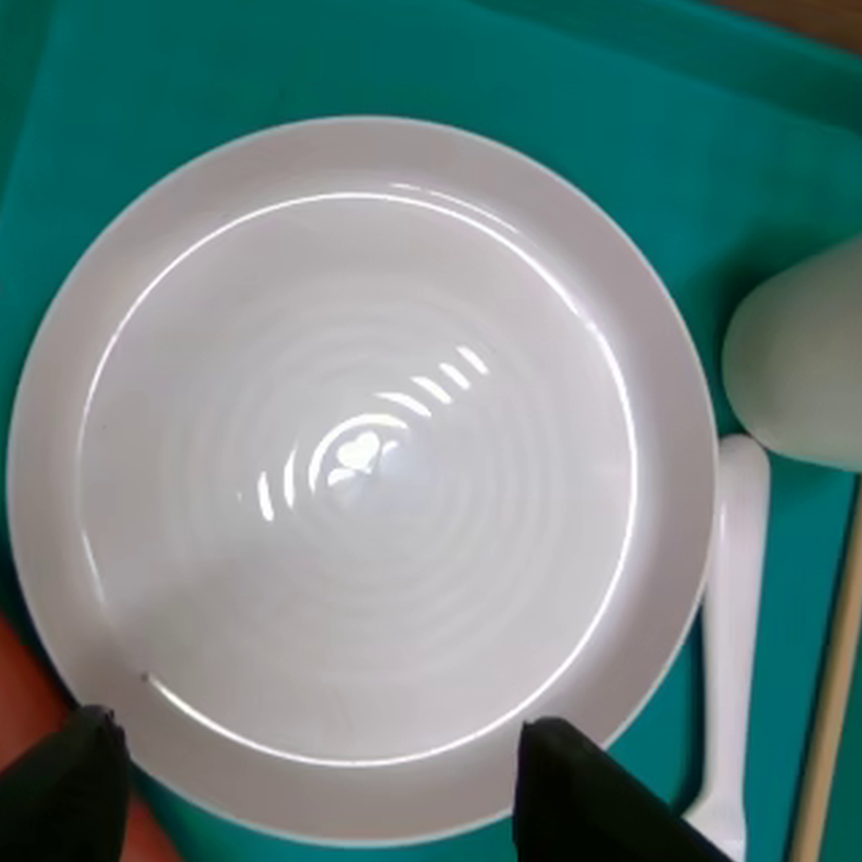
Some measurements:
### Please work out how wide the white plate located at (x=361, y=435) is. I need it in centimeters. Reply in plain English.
The estimated width of the white plate located at (x=361, y=435) is 18.5 centimeters.

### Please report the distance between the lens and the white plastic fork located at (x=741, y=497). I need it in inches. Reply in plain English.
Looking through the camera, the white plastic fork located at (x=741, y=497) is about 10.1 inches away.

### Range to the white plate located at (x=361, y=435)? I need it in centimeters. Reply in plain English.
Measured from the camera, the white plate located at (x=361, y=435) is 24.3 centimeters away.

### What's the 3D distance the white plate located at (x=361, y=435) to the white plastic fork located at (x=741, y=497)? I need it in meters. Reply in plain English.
The real-world distance between the white plate located at (x=361, y=435) and the white plastic fork located at (x=741, y=497) is approximately 0.114 meters.

